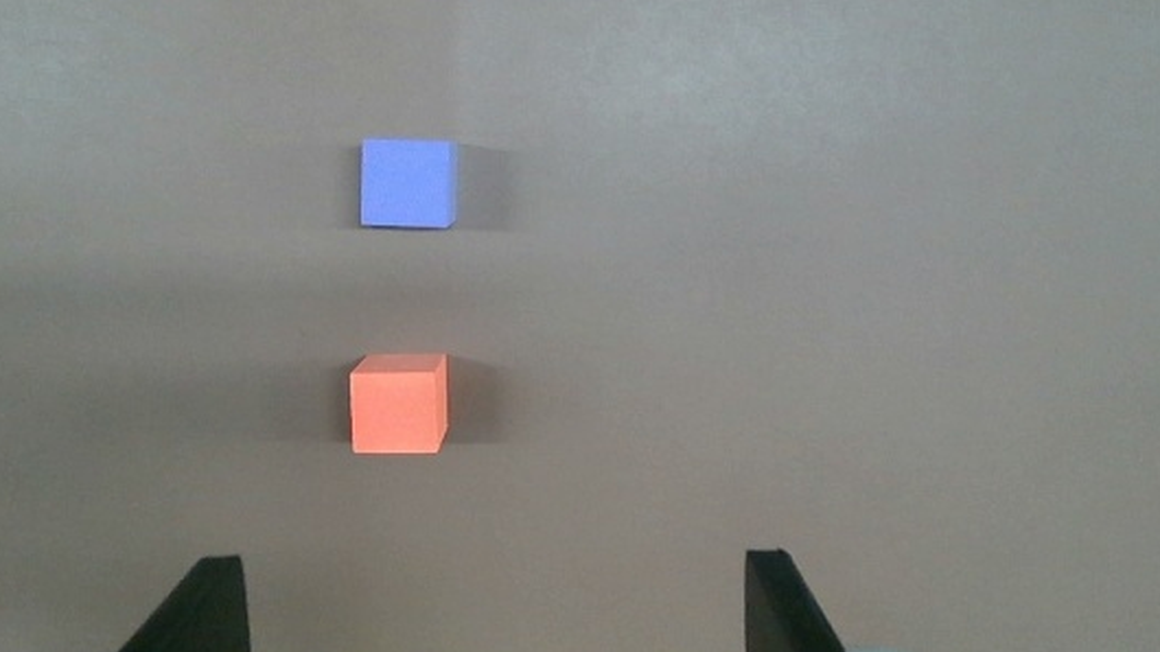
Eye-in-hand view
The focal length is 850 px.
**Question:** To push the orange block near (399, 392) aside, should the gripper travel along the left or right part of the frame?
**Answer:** left

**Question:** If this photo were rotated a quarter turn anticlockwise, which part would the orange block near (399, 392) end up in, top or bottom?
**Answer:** bottom

